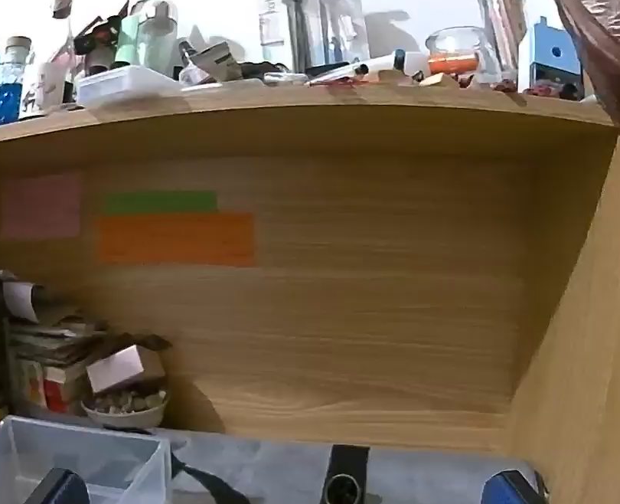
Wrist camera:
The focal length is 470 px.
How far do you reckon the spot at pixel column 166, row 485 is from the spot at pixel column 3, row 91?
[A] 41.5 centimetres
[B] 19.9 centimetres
[A] 41.5 centimetres
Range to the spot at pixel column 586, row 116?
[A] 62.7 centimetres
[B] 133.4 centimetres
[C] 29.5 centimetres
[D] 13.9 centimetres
[C] 29.5 centimetres
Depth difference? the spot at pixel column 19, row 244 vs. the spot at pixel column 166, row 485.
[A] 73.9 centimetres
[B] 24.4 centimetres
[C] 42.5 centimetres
[B] 24.4 centimetres
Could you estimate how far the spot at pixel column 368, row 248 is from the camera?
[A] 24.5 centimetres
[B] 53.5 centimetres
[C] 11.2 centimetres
[B] 53.5 centimetres
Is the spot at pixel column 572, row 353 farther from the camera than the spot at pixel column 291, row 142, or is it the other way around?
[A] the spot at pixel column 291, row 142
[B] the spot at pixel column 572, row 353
[A] the spot at pixel column 291, row 142
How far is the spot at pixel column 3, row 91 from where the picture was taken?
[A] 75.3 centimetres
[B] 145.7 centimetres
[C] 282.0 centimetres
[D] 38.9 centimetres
[D] 38.9 centimetres
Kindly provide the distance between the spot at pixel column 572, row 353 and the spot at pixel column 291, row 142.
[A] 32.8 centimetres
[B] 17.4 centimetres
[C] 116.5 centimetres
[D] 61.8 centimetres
[A] 32.8 centimetres
